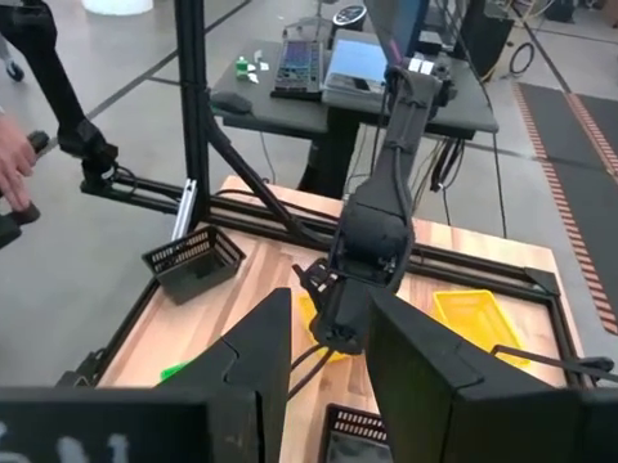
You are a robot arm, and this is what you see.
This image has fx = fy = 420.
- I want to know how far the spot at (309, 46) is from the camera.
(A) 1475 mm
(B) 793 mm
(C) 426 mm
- (A)
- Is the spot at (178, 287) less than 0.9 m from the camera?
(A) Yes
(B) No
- (A)
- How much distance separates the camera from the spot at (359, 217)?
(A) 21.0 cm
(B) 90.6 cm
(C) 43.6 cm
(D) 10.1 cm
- (C)
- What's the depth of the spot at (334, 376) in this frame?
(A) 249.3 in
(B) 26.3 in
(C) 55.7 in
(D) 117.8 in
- (B)
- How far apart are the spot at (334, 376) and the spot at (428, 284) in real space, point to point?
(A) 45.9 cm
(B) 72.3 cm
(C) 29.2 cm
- (C)
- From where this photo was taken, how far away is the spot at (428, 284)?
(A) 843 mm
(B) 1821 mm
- (A)
